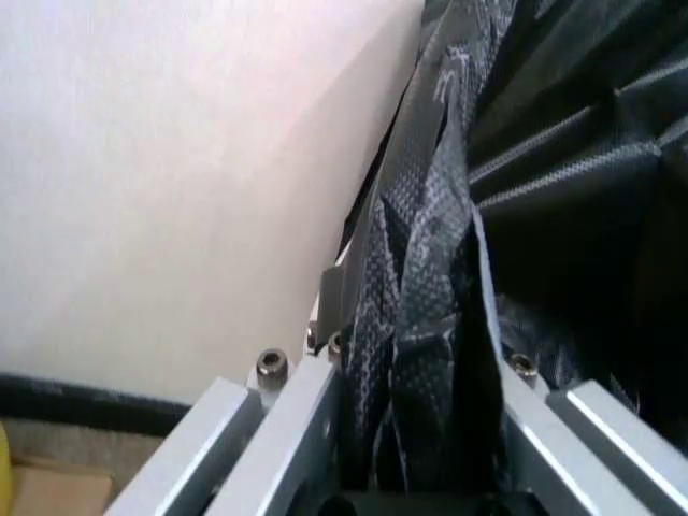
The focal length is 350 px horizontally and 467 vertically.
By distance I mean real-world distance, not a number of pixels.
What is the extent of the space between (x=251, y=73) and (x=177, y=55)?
0.058m

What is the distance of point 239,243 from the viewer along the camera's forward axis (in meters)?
0.371

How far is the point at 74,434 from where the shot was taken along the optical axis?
0.421 meters

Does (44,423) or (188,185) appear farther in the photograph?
(44,423)

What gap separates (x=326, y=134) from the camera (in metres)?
0.336

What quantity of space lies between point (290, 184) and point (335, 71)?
3.66 inches

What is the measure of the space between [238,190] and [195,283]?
0.099m

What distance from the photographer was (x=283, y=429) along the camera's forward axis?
69 millimetres

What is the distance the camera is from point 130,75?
11.12 inches

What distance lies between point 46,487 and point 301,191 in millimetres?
320

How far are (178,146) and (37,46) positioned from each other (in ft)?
0.360

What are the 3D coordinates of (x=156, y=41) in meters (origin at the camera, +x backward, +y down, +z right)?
(-0.276, -0.132, -0.146)

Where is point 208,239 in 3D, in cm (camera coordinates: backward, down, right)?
(-36.0, -1.7, -13.6)

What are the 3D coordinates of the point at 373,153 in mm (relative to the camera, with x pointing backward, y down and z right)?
(-357, -83, 35)

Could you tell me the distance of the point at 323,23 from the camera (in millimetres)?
288

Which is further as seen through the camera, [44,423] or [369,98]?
[44,423]

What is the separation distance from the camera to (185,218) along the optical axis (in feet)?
1.125

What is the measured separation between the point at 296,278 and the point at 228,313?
0.086 m

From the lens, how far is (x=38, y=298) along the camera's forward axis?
347 mm

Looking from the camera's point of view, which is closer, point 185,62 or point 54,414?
point 185,62

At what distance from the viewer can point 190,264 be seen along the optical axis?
1.212ft
